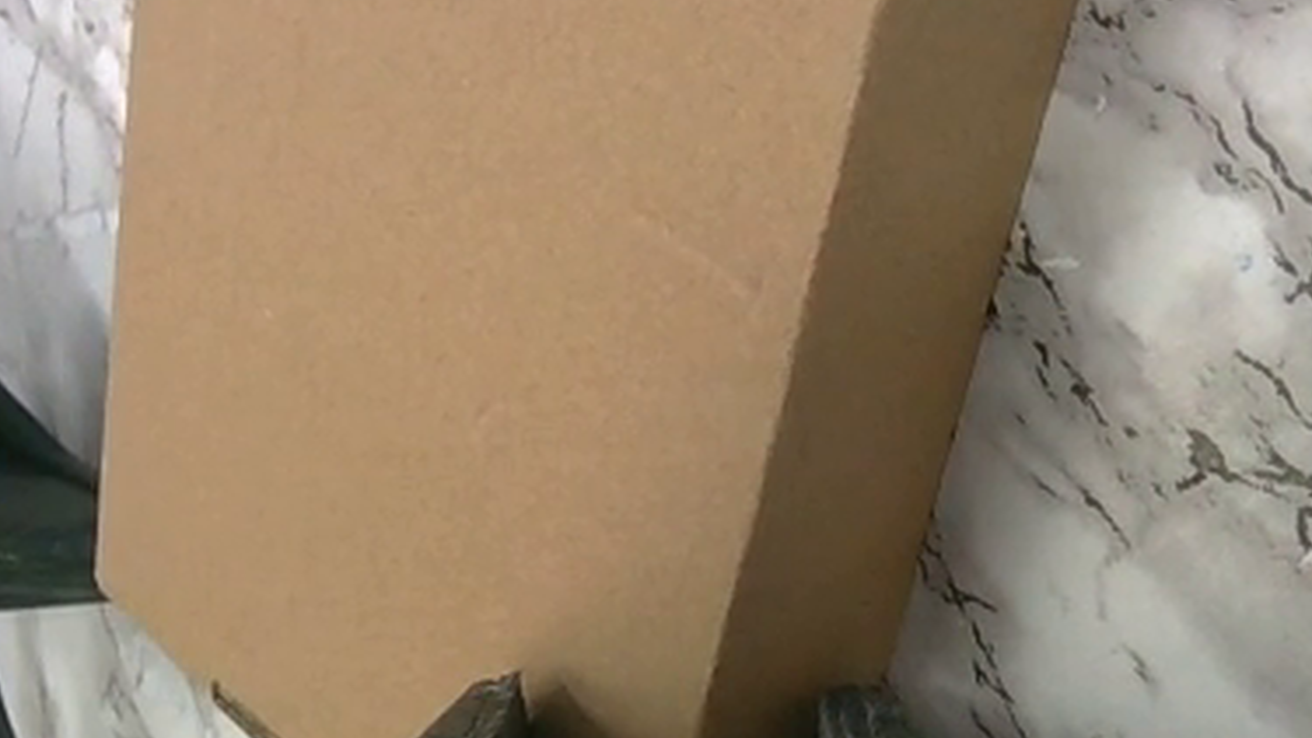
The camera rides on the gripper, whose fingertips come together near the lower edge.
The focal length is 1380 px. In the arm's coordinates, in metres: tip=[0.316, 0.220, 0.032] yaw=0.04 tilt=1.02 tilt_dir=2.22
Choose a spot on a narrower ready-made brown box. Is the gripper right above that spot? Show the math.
Narrower ready-made brown box: at (600, 43)
Where the gripper would land: (678, 706)
Error right in the picture: about 0.004 m
Error up in the picture: about 0.066 m
Picture right, in the arm's axes = (cos(yaw), sin(yaw)) = (cos(0.04), sin(0.04)) = (0.999, 0.040)
Picture up, in the arm's axes = (-sin(yaw), cos(yaw)) = (-0.040, 0.999)
Move = error right * picture right + error up * picture up = 0.004 * (0.999, 0.040) + 0.066 * (-0.040, 0.999) = (0.001, 0.066) m
Target = tip + move = (0.316, 0.220) + (0.001, 0.066) = (0.317, 0.286) m
Length of the move = sqrt(0.001^2 + 0.066^2) = 0.066 m
Lined up (within 0.02 m)? 0.066 >= 0.02, so no
